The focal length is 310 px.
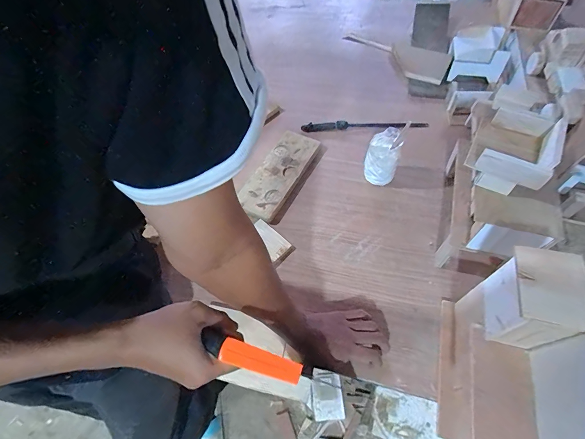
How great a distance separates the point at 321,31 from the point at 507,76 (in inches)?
23.25

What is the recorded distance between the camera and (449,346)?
0.489 meters

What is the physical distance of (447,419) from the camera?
438 millimetres

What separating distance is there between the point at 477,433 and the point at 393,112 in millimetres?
704

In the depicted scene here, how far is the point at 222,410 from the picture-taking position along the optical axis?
109.4cm

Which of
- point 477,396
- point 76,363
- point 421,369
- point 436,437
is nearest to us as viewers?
point 76,363

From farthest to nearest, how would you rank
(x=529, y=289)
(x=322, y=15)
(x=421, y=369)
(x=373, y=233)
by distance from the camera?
(x=322, y=15)
(x=373, y=233)
(x=421, y=369)
(x=529, y=289)

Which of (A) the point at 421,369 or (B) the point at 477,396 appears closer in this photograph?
(B) the point at 477,396

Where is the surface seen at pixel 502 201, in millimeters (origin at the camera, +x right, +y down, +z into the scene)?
(294, -26, 436)

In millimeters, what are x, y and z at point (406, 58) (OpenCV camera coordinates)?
(329, -465, 896)

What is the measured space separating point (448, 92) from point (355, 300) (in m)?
0.577

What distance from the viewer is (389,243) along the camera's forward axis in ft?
1.965

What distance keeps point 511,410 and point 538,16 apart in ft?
3.025

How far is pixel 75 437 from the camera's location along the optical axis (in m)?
1.096

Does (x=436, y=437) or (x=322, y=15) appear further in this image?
(x=322, y=15)

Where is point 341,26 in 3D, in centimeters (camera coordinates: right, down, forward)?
(16.0, -62.7, 101.4)

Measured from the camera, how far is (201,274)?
0.936 feet

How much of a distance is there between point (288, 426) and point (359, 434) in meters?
0.235

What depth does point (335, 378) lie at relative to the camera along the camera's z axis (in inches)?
42.79

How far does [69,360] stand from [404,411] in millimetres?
433

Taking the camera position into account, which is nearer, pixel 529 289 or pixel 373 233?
pixel 529 289

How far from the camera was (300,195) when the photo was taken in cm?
67.1

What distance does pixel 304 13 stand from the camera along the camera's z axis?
44.18 inches
